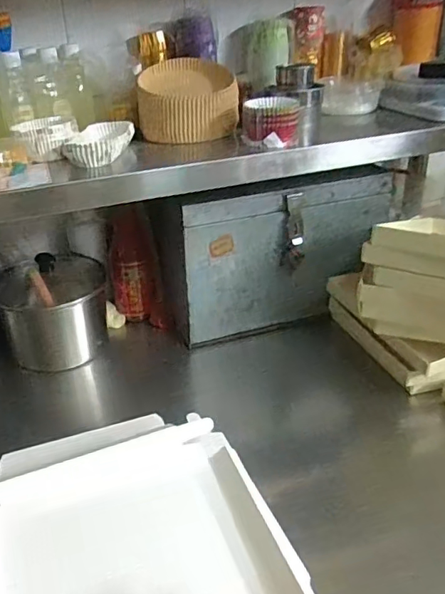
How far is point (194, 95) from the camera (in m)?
0.732
